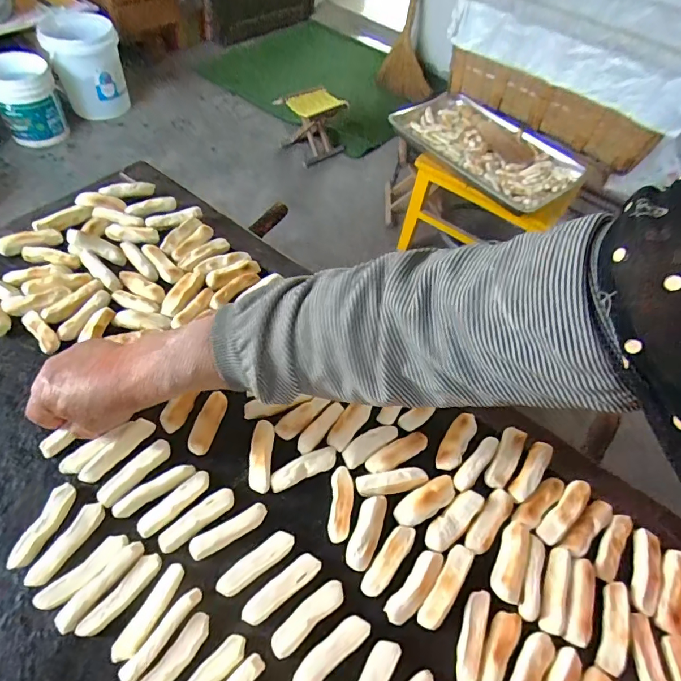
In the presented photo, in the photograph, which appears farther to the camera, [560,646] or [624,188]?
[624,188]

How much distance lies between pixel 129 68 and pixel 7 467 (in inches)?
92.64

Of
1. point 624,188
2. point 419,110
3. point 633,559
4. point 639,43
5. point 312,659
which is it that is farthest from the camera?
point 624,188

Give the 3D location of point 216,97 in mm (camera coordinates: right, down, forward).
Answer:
(-652, -1282, 2352)

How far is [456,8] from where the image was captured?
63.18 inches

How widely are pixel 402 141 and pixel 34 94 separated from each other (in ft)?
5.193

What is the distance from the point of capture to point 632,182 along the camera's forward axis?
1954mm

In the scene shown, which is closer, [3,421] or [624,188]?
[3,421]

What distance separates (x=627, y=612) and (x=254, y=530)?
0.322 meters

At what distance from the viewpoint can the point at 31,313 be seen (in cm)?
48.4

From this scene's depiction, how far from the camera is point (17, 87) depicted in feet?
6.093

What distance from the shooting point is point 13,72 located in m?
1.870

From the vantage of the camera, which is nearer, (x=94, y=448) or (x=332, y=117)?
(x=94, y=448)

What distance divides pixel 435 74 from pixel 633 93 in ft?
3.688

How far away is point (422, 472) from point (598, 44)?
62.11 inches

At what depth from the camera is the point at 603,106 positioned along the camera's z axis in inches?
58.35

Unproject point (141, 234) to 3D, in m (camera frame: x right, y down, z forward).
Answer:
(-0.253, -0.135, 0.567)

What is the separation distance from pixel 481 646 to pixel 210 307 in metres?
0.418

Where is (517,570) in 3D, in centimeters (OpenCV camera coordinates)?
(15.0, 19.5, 37.6)

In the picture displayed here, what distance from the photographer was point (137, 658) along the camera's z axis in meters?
0.324

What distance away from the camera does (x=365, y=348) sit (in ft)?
0.978

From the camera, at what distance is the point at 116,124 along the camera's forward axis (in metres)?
2.124

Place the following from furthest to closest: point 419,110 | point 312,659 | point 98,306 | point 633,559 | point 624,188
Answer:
point 624,188 > point 419,110 > point 98,306 > point 633,559 > point 312,659
